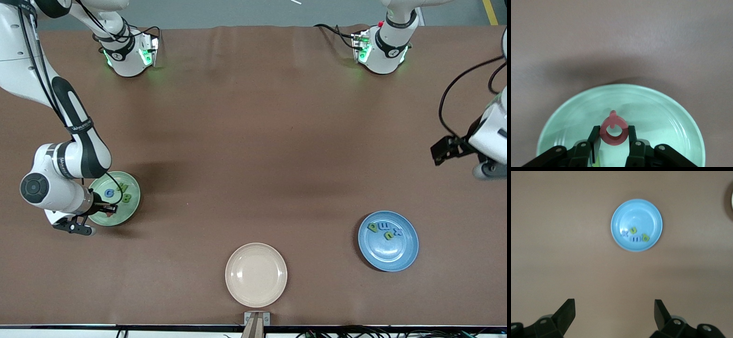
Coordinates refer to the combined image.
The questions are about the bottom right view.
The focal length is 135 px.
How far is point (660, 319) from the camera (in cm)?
12.4
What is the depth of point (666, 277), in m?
0.561
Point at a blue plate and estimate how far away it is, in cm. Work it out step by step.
Position in the image: (636, 214)
Opposite edges: (636, 198), (636, 251)
Span in pixels = 251 - 198 = 53 px
True span ~ 20.4 cm
Distance = focal length * true span / span in pixels = 135 * 20.4 / 53 = 52.0 cm
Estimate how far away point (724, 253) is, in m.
0.526
